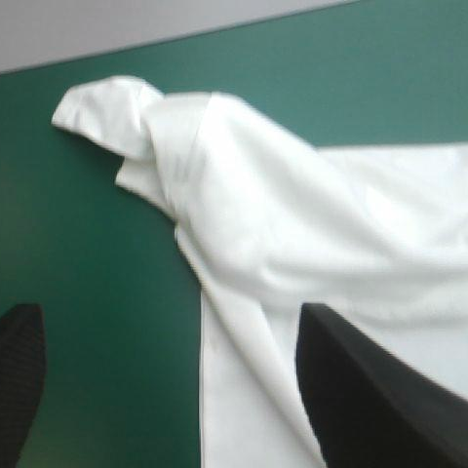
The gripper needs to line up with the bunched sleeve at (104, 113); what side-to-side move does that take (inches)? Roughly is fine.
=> 2 in left
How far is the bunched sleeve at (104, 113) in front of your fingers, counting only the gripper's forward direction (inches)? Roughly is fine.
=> 11 in
